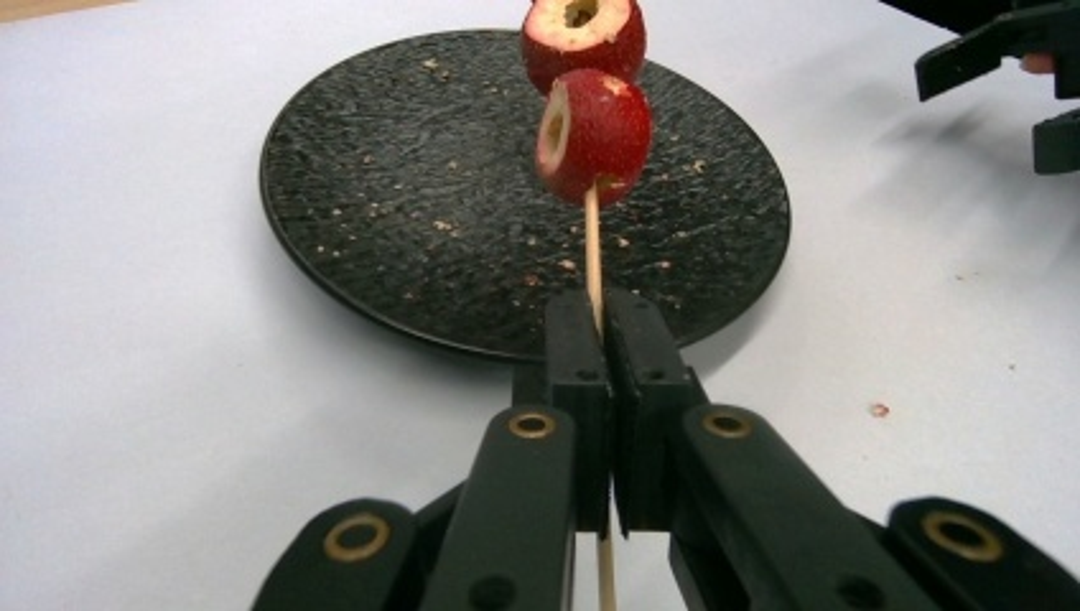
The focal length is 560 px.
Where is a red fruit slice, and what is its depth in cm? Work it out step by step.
Pixel: (594, 136)
Edges: (575, 203), (611, 78)
Size in pixels = sqrt((611 - 575)^2 + (203 - 78)^2) = 130 px
Actual size: about 2.6 cm
Distance = focal length * actual size / size in pixels = 560 * 2.6 / 130 = 11.2 cm
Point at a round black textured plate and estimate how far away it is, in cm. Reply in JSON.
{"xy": [419, 220], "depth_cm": 20.9}
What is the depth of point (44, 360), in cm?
16.9
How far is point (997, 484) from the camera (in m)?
0.178
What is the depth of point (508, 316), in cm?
17.7
